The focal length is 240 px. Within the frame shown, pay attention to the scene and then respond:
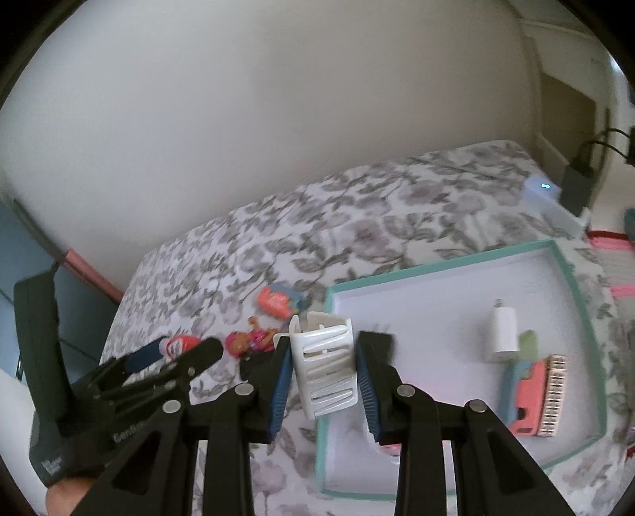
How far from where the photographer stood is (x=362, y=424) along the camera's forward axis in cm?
21.3

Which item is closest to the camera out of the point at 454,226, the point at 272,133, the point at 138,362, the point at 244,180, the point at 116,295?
the point at 138,362

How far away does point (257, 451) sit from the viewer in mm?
237

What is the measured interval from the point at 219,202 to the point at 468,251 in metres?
0.618

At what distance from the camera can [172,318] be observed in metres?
0.446

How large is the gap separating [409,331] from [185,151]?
0.637m

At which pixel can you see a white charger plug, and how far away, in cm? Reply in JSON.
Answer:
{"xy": [502, 331], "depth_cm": 16.4}

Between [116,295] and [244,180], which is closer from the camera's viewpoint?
[244,180]

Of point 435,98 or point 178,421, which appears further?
point 435,98

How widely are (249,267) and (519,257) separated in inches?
16.33

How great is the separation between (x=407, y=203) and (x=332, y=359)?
0.313 metres

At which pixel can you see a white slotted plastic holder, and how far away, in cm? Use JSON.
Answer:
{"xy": [324, 364], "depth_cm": 10.9}

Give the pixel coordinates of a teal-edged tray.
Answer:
[567, 278]

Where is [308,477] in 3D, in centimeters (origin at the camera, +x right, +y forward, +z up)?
(-1.4, 19.8, -21.1)

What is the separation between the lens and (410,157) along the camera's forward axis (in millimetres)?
412

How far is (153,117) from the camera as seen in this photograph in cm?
39.9

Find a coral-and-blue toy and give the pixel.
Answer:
(523, 390)

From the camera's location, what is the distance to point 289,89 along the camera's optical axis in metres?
0.369

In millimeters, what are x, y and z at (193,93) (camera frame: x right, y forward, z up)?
(-282, 363, 409)

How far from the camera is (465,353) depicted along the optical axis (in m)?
0.206

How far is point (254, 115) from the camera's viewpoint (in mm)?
419
